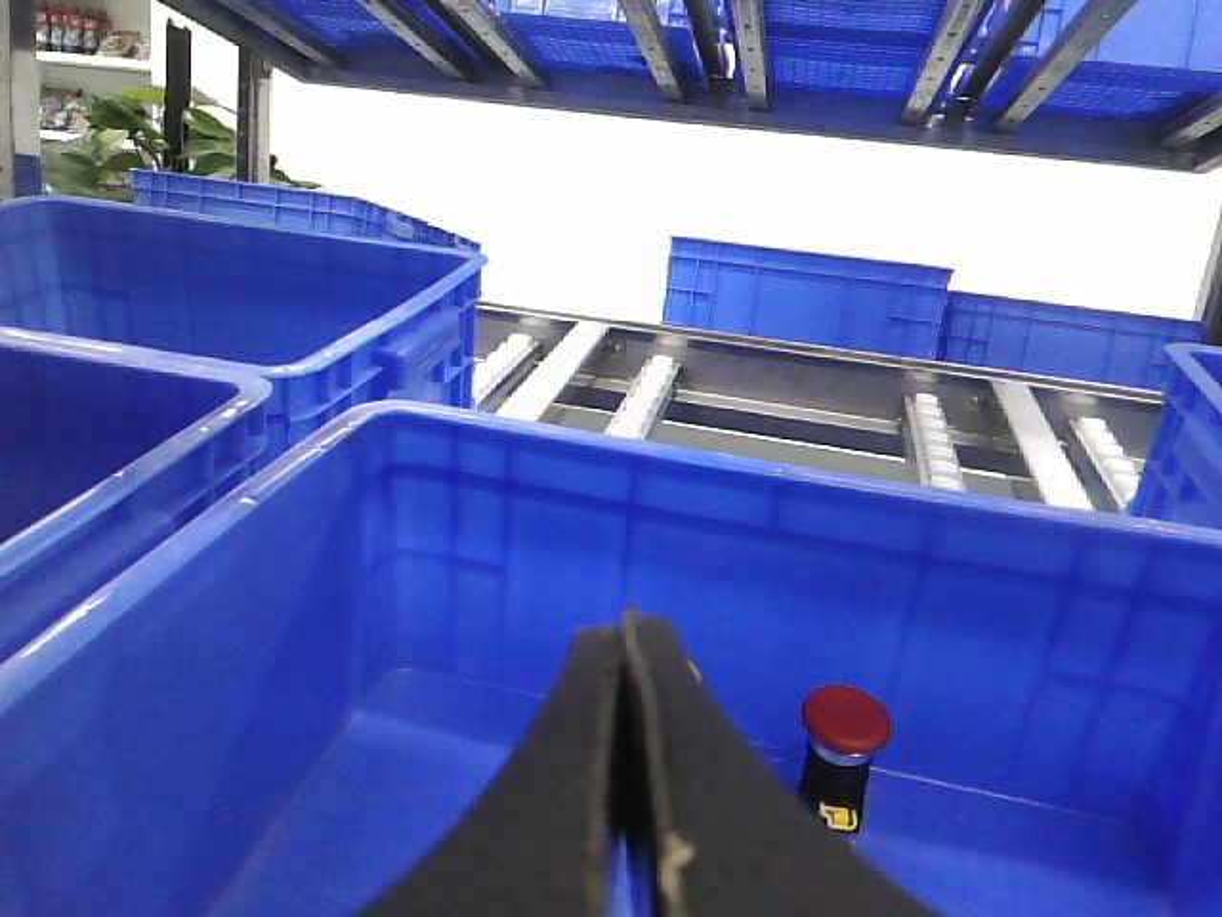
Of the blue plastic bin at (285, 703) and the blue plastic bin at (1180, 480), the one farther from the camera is the blue plastic bin at (1180, 480).
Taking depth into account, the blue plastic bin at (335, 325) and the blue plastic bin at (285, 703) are 46.4 cm apart.
